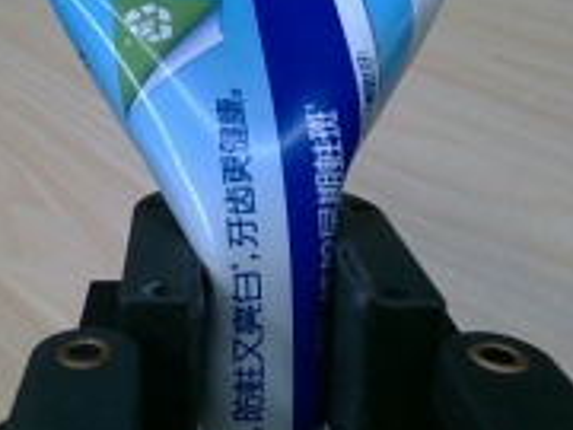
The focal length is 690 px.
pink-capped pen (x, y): no pink-capped pen visible
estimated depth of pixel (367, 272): 8cm
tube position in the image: (259, 129)
